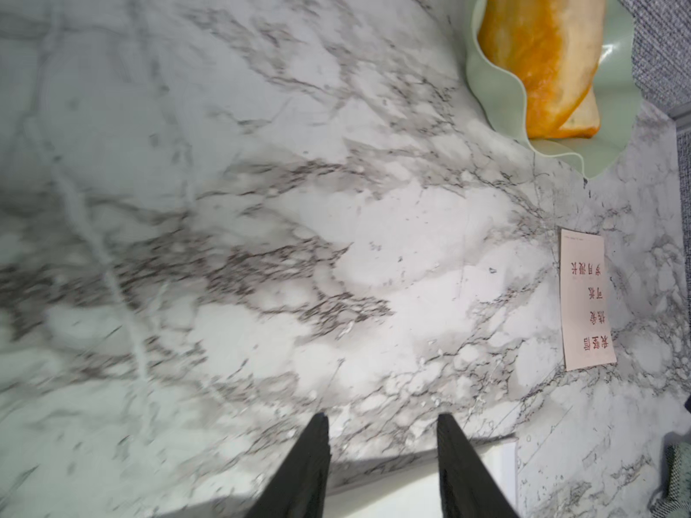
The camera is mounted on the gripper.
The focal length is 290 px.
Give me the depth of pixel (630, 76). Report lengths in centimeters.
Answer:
Roughly 25.7cm.
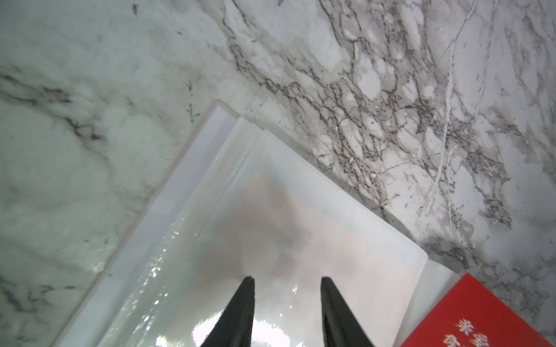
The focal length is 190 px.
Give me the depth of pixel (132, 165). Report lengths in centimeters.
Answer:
Roughly 9.8cm.
